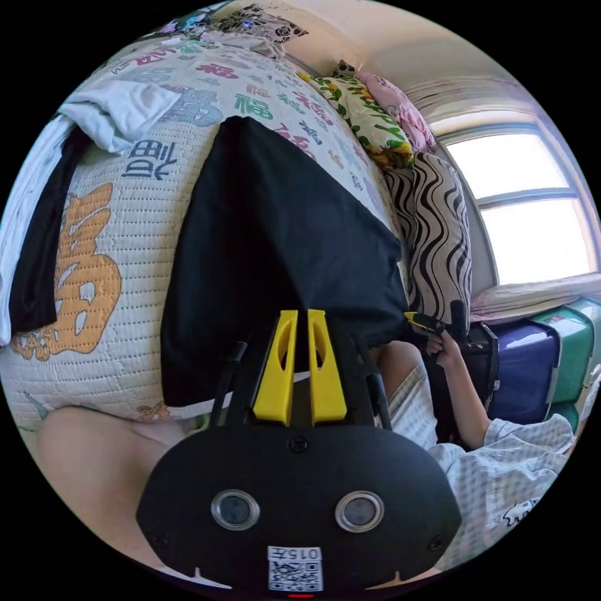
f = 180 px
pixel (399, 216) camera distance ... 91.9 cm
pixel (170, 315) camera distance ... 13.2 cm
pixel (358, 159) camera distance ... 59.5 cm
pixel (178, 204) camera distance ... 14.4 cm
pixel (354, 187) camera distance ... 46.2 cm
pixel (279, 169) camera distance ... 21.7 cm
